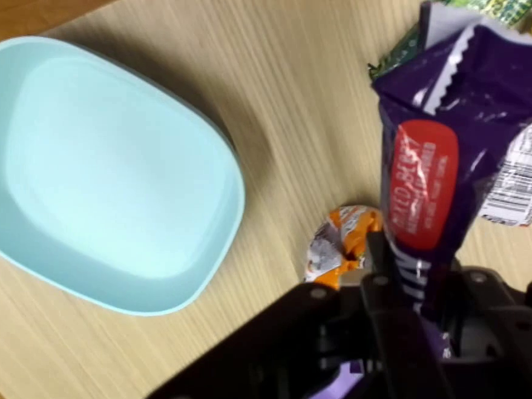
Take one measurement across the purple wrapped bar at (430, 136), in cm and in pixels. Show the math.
Real size ≈ 3.6 cm
Edge pixels: (379, 107), (496, 174)
Size in the image = √((496 − 379)² + (174 − 107)²) = 135 px
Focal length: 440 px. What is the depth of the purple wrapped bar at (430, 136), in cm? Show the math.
Depth = focal length × real size ÷ size in the image = 440 × 3.6 ÷ 135 = 11.7 cm
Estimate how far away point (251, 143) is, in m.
0.304
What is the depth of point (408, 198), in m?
0.123
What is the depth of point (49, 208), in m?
0.342
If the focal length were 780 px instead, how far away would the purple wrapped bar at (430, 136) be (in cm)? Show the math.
Depth = focal length × real size ÷ size in the image = 780 × 3.6 ÷ 135 = 20.8 cm
